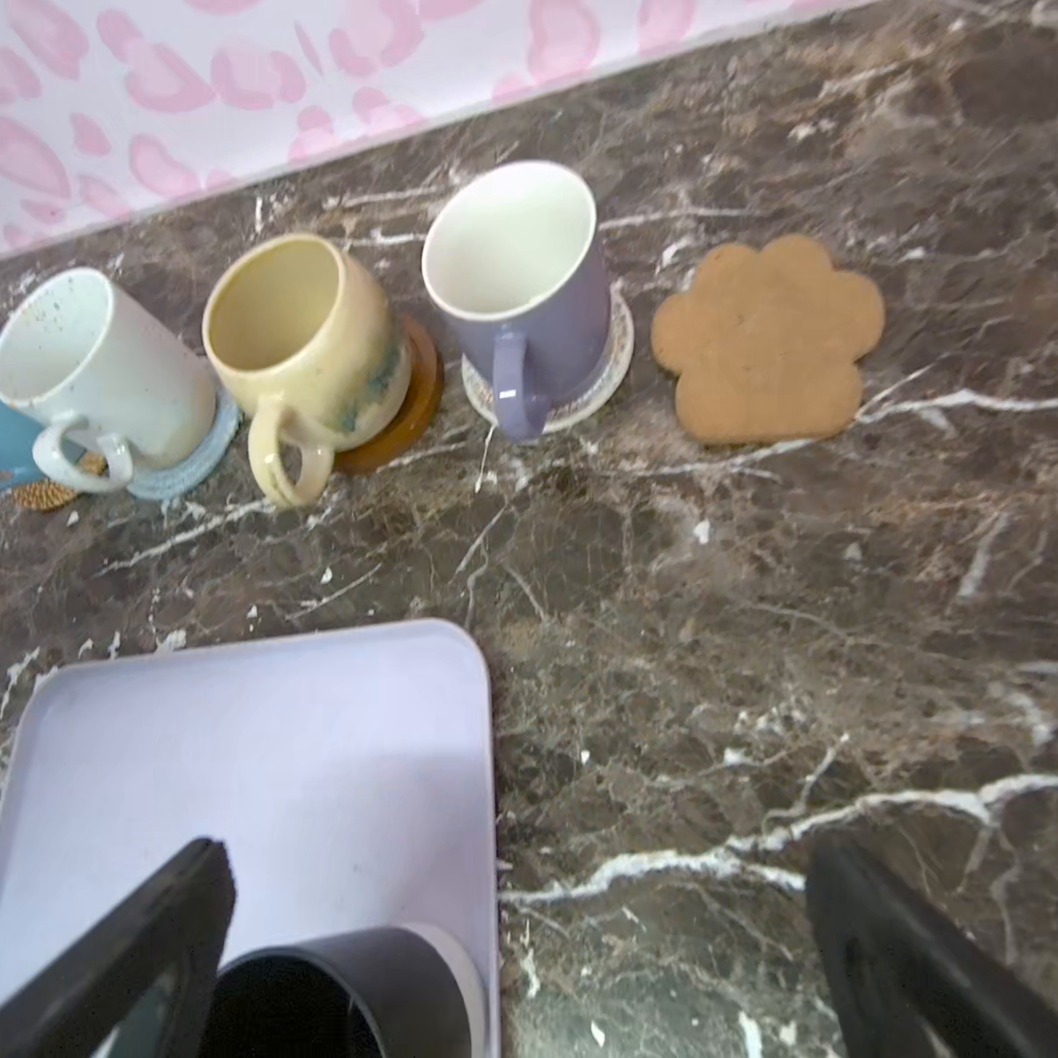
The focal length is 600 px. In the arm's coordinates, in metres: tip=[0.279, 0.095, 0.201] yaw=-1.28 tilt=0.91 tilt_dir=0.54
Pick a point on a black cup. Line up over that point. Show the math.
Black cup: pixel (370, 994)
Going straight down, the gripper lands at: (637, 822)
Error right in the picture ≈ -0.072 m
Error up in the picture ≈ -0.041 m
Picture right, in the arm's axes = (cos(yaw), sin(yaw)) = (cos(-1.28), sin(-1.28)) = (0.287, -0.958)
Picture up, in the arm's axes = (-sin(yaw), cos(yaw)) = (0.958, 0.287)
Move = error right · picture right + error up · picture up = -0.072 · (0.287, -0.958) + (-0.041) · (0.958, 0.287) = (-0.060, 0.057) m
Target = tip + move = (0.279, 0.095) + (-0.060, 0.057) = (0.219, 0.152) m
Length of the move = √((-0.060)² + 0.057²) = 0.083 m
Lined up to begin with (within 0.02 m)? 0.083 ≥ 0.02, so no
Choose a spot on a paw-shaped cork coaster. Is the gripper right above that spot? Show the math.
Paw-shaped cork coaster: pixel (770, 328)
Going straight down, the gripper lands at: (637, 822)
Error right in the picture ≈ 0.091 m
Error up in the picture ≈ 0.228 m
Picture right, in the arm's axes = (cos(yaw), sin(yaw)) = (cos(-1.28), sin(-1.28)) = (0.287, -0.958)
Picture up, in the arm's axes = (-sin(yaw), cos(yaw)) = (0.958, 0.287)
Move = error right · picture right + error up · picture up = 0.091 · (0.287, -0.958) + 0.228 · (0.958, 0.287) = (0.245, -0.022) m
Target = tip + move = (0.279, 0.095) + (0.245, -0.022) = (0.524, 0.073) m
Length of the move = √(0.245² + (-0.022)²) = 0.246 m
Lined up (within 0.02 m)? 0.246 ≥ 0.02, so no
